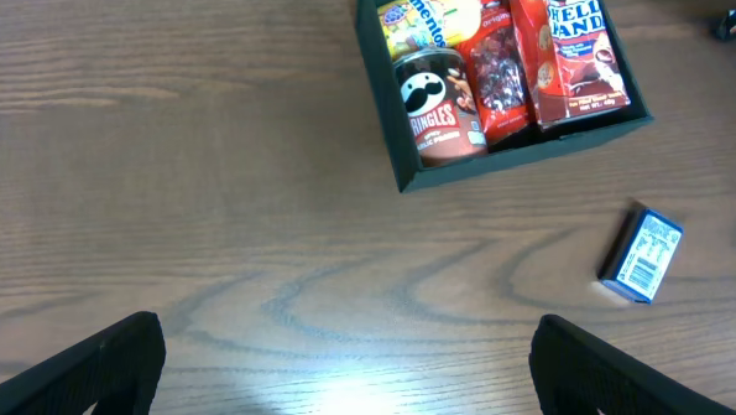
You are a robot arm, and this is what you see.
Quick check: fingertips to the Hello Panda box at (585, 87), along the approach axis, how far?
Approx. 252 millimeters.
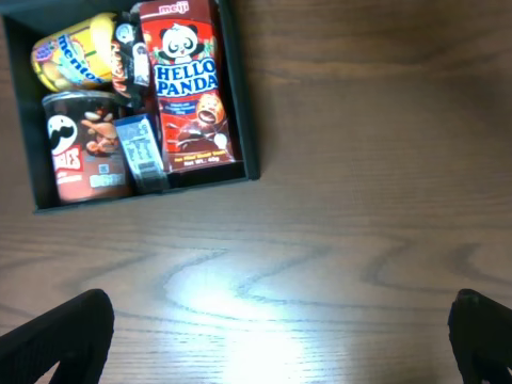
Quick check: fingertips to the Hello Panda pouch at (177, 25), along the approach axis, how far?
Approx. 238 millimeters.
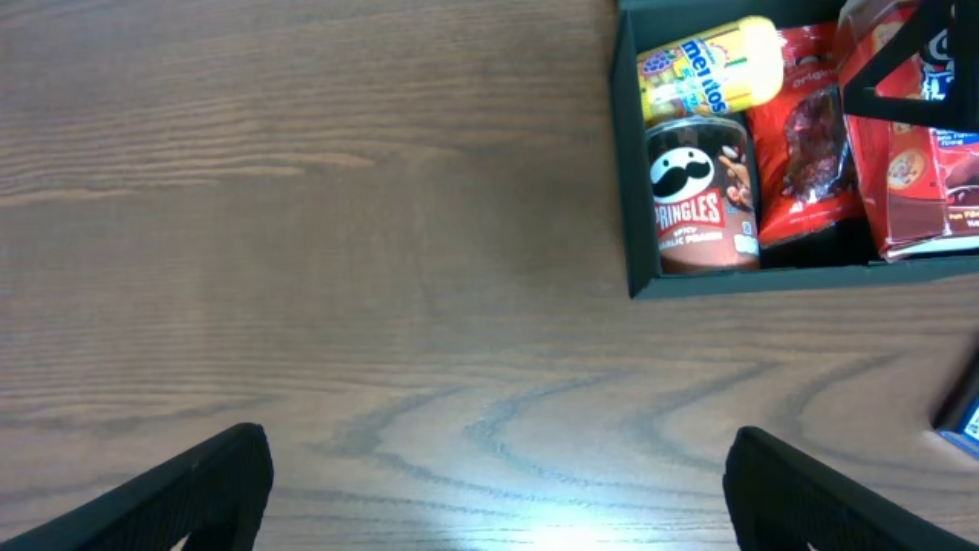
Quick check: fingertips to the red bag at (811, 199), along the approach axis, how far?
Approx. 238 millimeters.
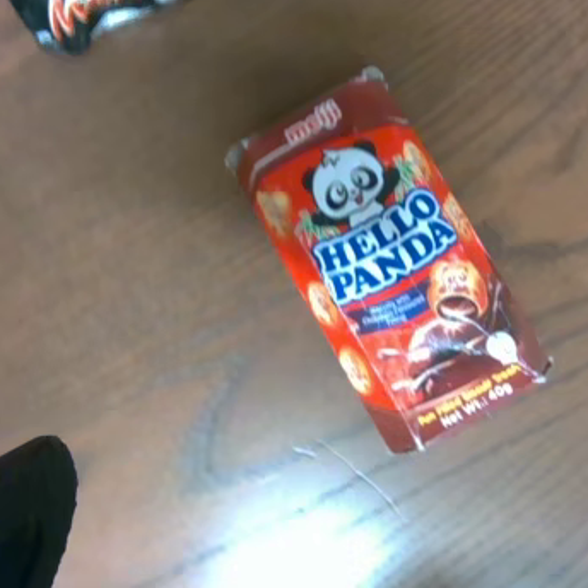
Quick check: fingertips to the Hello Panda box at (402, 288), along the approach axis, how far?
Approx. 124 millimeters.
